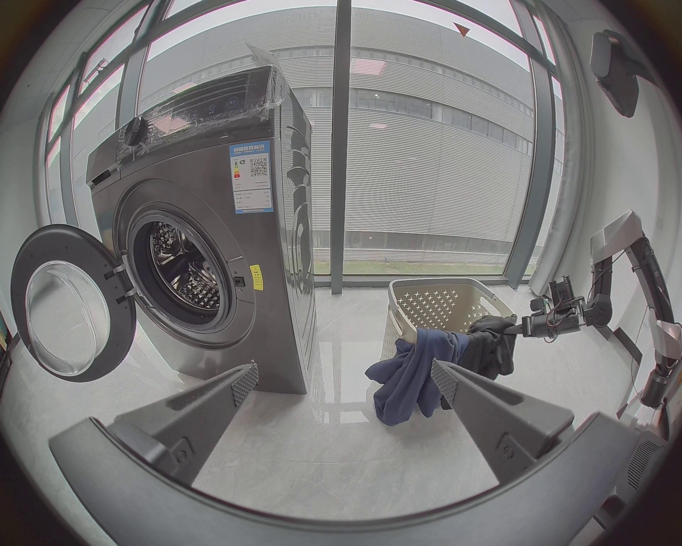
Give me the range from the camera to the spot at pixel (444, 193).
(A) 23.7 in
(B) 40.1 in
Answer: B
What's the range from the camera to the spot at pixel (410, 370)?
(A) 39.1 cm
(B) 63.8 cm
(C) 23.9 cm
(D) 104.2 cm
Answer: A
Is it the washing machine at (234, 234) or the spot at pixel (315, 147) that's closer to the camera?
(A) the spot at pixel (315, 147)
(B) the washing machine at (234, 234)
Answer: B
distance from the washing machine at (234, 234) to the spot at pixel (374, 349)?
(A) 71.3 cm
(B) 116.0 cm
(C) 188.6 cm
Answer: A
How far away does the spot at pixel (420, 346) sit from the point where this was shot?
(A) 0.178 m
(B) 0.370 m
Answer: B
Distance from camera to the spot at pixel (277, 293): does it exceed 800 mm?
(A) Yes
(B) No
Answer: B
